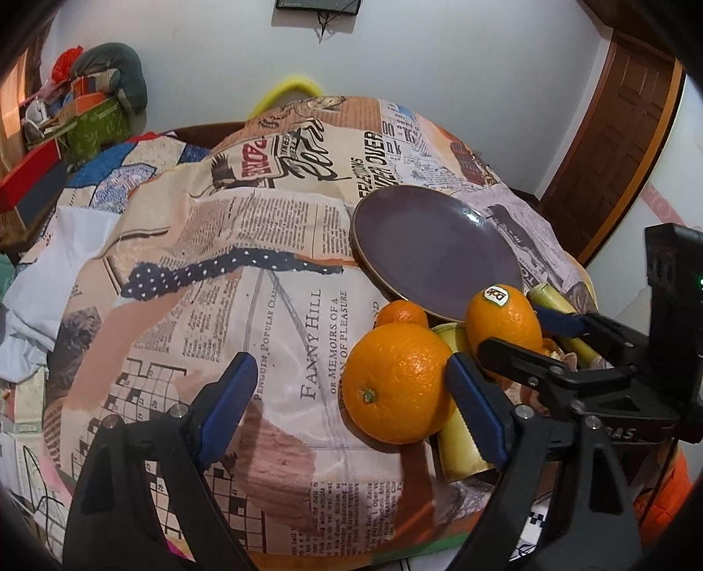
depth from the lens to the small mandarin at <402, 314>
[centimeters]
17.7
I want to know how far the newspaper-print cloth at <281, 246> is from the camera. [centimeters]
22.5
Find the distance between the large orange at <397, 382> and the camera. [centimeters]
11.8
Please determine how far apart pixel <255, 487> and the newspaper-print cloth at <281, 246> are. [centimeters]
18.4
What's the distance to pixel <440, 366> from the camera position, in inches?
4.7
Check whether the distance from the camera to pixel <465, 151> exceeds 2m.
No
